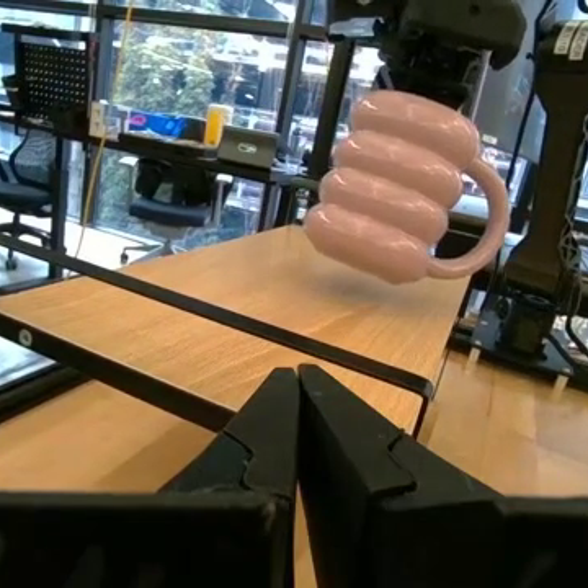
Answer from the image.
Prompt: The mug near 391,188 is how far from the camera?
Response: 30.2 centimetres.

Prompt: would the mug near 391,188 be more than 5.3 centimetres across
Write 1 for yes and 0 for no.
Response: 1

